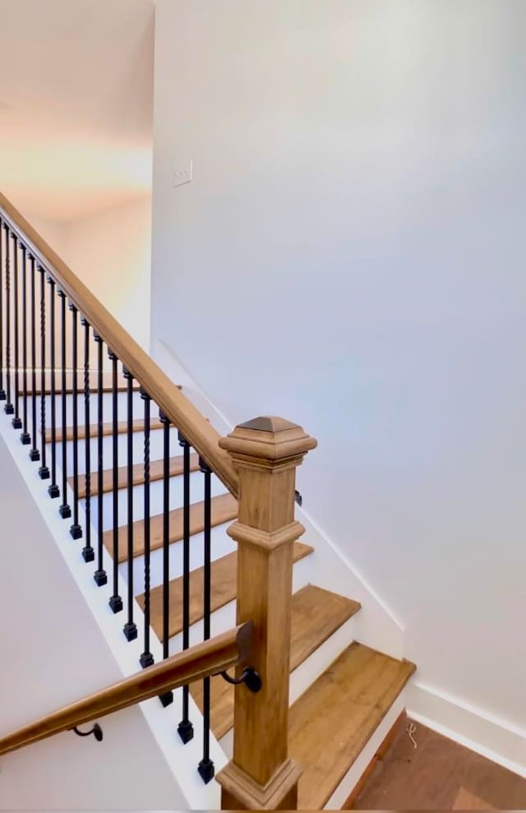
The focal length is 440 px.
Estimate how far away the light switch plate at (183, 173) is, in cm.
250.6
